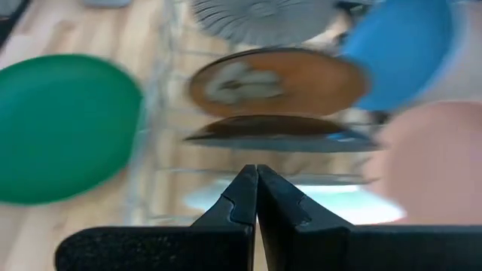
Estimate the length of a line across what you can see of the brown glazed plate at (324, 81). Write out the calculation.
Physical span ≈ 20.4 cm
Edge pixels: (188, 83), (367, 80)
Apparent span = sqrt((367 - 188)^2 + (83 - 80)^2) = 179 px
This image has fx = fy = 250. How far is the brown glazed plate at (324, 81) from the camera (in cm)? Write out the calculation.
Depth = focal length * physical span / apparent span = 250 * 20.4 / 179 = 28.5 cm
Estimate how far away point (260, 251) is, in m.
0.35
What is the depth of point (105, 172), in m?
0.35
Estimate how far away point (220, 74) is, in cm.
27.3
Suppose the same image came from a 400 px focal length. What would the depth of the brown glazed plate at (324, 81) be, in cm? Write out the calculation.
Depth = focal length * physical span / apparent span = 400 * 20.4 / 179 = 45.6 cm
